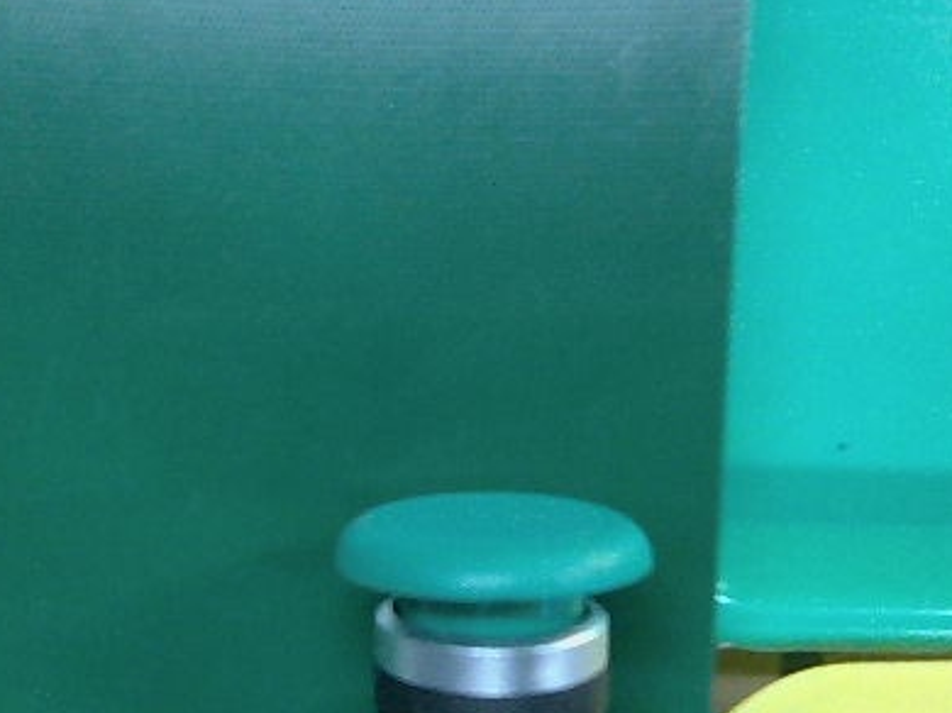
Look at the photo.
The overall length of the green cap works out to 42 millimetres.
